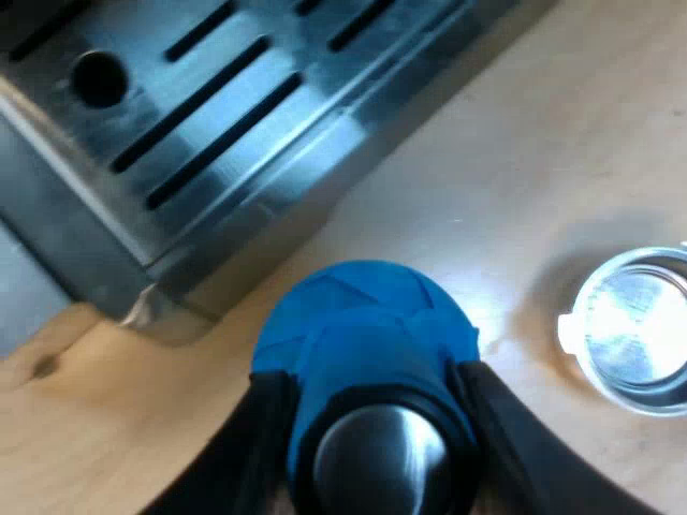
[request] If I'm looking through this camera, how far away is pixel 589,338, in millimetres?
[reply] 255mm
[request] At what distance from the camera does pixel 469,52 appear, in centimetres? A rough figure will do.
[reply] 22cm
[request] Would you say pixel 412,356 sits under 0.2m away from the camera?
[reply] yes
